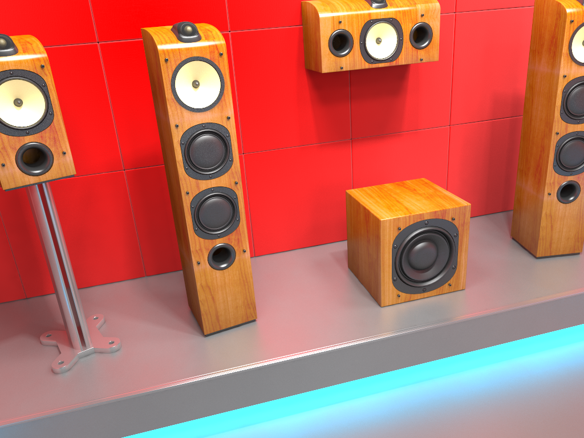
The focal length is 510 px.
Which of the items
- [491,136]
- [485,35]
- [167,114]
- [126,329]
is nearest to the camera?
[167,114]

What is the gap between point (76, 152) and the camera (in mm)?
2014

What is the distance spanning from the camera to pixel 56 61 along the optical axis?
188cm

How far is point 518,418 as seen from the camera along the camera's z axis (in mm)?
1687

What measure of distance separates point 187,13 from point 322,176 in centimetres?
89

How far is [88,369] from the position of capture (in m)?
1.69

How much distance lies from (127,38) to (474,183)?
175 centimetres

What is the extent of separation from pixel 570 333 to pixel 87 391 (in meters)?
1.86

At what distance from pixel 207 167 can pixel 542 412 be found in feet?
4.54

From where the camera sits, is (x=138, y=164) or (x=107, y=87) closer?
(x=107, y=87)

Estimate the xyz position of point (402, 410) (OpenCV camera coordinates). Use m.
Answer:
(0.38, 0.67, 1.76)

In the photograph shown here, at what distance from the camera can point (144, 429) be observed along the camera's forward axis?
1612 millimetres

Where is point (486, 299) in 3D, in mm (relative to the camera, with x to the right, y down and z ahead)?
(737, 303, 1915)

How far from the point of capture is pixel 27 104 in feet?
4.73

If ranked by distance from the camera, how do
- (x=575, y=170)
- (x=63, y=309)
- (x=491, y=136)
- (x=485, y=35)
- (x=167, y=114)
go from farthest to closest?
(x=491, y=136) > (x=485, y=35) > (x=575, y=170) > (x=63, y=309) > (x=167, y=114)

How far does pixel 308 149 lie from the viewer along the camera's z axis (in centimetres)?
226

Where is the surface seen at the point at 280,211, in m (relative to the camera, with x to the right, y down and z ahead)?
(-0.05, -0.04, 2.34)

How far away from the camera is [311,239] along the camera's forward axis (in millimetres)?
2430

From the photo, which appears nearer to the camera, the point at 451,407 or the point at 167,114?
the point at 167,114

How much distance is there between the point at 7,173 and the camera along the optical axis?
1.44 meters

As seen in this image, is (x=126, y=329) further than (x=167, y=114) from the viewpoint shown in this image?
Yes

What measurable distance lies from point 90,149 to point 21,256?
54cm

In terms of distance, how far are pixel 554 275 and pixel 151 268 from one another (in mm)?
1704
